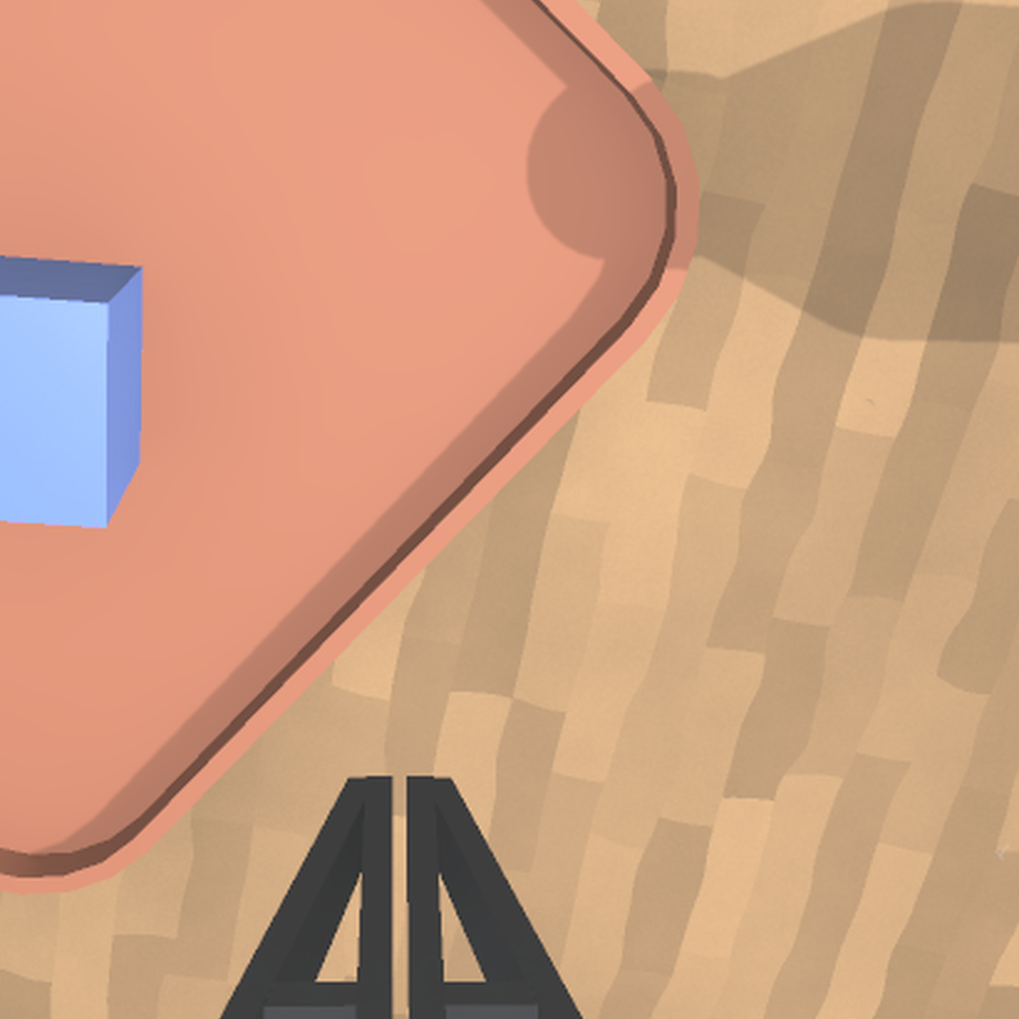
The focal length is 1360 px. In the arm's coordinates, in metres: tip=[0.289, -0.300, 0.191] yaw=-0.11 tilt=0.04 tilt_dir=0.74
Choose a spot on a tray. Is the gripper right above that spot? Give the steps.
Tray: pixel (308, 328)
Going straight down, the gripper lands at: (376, 345)
Gap right in the picture ≈ -0.012 m
Gap up in the picture ≈ 0.004 m
Picture right, in the arm's axes = (cos(yaw), sin(yaw)) = (cos(-0.11), sin(-0.11)) = (0.994, -0.110)
Picture up, in the arm's axes = (-sin(yaw), cos(yaw)) = (0.110, 0.994)
Move = gap right × picture right + gap up × picture up = -0.012 × (0.994, -0.110) + 0.004 × (0.110, 0.994) = (-0.011, 0.005) m
Goal = tip + move = (0.289, -0.300) + (-0.011, 0.005) = (0.278, -0.295) m
Distance to move = √((-0.011)² + 0.005²) = 0.012 m
Lined up (within 0.02 m)? 0.012 < 0.02, so yes
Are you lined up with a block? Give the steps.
Block: pixel (6, 388)
Going straight down, the gripper lands at: (376, 345)
Gap right in the picture ≈ -0.061 m
Gap up in the picture ≈ 0.001 m
Picture right, in the arm's axes = (cos(yaw), sin(yaw)) = (cos(-0.11), sin(-0.11)) = (0.994, -0.110)
Picture up, in the arm's axes = (-sin(yaw), cos(yaw)) = (0.110, 0.994)
Move = gap right × picture right + gap up × picture up = -0.061 × (0.994, -0.110) + 0.001 × (0.110, 0.994) = (-0.061, 0.008) m
Goal = tip + move = (0.289, -0.300) + (-0.061, 0.008) = (0.228, -0.292) m
Distance to move = √((-0.061)² + 0.008²) = 0.062 m
Lined up (within 0.02 m)? 0.062 ≥ 0.02, so no
